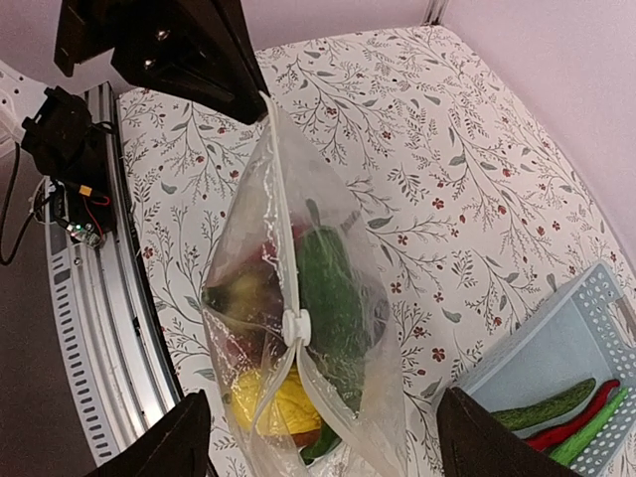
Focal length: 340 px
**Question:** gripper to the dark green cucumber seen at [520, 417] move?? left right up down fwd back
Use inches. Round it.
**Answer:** 9 inches to the right, 9 inches down, 5 inches forward

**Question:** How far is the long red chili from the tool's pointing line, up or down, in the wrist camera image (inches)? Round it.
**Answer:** 10 inches down

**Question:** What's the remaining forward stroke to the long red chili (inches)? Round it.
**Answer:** 4 inches

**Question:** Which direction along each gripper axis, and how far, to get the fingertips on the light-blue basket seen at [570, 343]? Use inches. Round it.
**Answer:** 14 inches to the right, 8 inches down, 8 inches forward

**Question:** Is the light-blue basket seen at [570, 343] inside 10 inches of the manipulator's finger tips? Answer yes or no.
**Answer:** no

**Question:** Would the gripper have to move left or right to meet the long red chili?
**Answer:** right

